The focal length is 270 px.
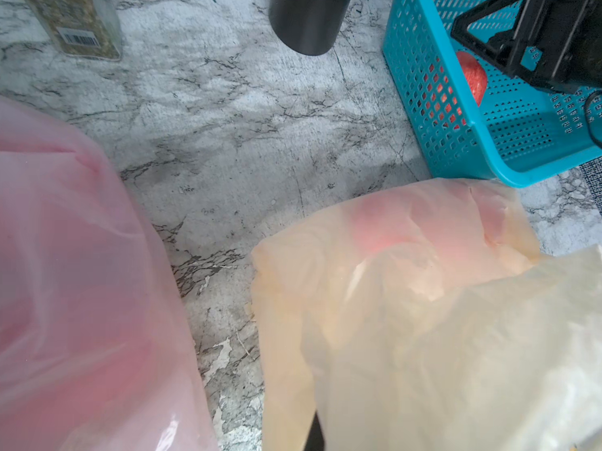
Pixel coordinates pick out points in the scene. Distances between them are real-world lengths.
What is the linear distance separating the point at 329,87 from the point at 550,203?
356 millimetres

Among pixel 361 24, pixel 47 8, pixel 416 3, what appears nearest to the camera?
pixel 47 8

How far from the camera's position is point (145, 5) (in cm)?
27.7

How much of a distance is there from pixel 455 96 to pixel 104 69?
301 millimetres

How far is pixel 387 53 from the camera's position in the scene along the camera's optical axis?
32.2cm

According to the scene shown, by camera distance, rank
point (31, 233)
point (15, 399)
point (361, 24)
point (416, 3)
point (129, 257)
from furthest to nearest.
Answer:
point (361, 24) → point (416, 3) → point (129, 257) → point (31, 233) → point (15, 399)

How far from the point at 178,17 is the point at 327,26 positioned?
0.468ft

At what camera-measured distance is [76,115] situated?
0.241 m

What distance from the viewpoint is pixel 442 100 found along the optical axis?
0.814 ft

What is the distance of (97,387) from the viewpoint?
0.119 metres

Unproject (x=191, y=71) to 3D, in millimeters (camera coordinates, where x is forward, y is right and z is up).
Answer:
(272, -99, 134)

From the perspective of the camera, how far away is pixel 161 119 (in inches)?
10.04

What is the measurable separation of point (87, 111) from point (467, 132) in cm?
31.8

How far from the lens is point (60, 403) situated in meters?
0.111

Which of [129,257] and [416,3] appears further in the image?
[416,3]

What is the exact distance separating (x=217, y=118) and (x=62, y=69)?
0.116 meters

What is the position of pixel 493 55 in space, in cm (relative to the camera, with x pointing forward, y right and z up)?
(23.3, 17.7, 14.6)

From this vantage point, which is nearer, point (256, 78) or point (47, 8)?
point (47, 8)

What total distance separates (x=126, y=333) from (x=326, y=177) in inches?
7.98

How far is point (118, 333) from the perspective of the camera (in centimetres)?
13.2

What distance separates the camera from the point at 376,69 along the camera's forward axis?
1.082ft

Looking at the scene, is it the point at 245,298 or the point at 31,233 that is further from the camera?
the point at 245,298

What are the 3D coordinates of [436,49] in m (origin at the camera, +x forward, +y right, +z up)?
(0.222, 0.117, 0.140)
